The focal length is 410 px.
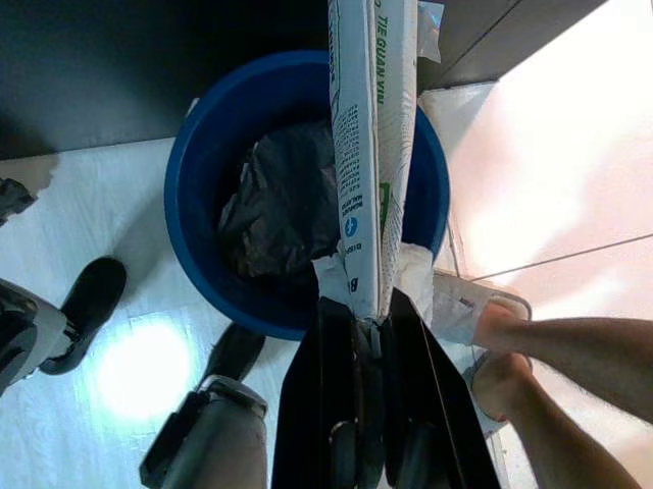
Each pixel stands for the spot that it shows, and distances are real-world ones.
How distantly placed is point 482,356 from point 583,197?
365 millimetres

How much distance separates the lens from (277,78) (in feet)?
1.478

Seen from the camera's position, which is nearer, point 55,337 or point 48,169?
point 55,337

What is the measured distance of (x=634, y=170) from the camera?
2.677ft

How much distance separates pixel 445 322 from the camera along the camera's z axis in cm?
70.8

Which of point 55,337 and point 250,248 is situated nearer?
point 55,337

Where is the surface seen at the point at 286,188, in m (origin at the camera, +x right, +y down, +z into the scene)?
(-0.053, -0.066, 0.546)

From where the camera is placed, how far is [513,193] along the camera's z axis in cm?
77.0

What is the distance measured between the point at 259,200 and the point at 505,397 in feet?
1.583

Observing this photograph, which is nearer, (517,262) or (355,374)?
(355,374)

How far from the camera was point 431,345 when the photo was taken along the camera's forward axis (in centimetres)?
8.0

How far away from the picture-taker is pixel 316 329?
0.082 m

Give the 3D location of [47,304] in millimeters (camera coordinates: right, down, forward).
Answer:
(-302, 71, 446)

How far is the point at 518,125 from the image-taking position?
0.779 m

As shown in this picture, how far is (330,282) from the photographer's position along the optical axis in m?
0.097

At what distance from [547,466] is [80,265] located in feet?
2.411

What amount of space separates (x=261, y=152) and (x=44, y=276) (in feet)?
1.370

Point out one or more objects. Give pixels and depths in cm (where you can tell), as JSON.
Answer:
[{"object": "white packet", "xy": [372, 153], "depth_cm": 9.6}, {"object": "blue bin", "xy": [205, 172]}]
